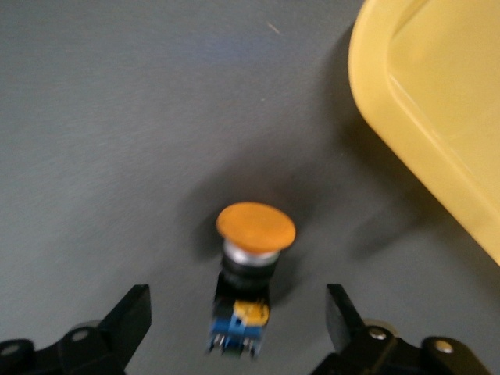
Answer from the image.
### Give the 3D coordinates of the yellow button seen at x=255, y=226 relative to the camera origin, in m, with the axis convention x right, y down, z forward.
(0.002, 0.018, 0.146)

